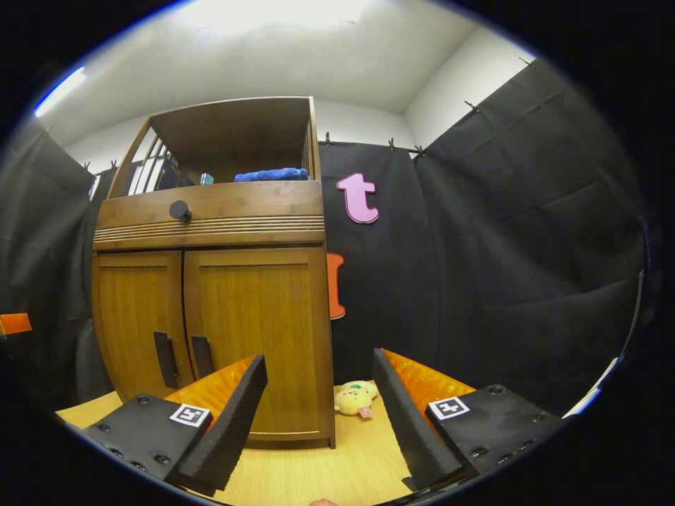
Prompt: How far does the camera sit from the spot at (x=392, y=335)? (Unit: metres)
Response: 0.954 m

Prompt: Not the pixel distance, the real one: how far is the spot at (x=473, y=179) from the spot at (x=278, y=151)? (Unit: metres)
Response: 0.891 m

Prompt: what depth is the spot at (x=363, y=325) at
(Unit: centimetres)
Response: 94.8 cm

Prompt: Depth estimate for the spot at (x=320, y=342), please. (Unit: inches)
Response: 15.2 in

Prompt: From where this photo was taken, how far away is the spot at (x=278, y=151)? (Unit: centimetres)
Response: 81.2 cm

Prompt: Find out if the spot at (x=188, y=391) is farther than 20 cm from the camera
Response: no

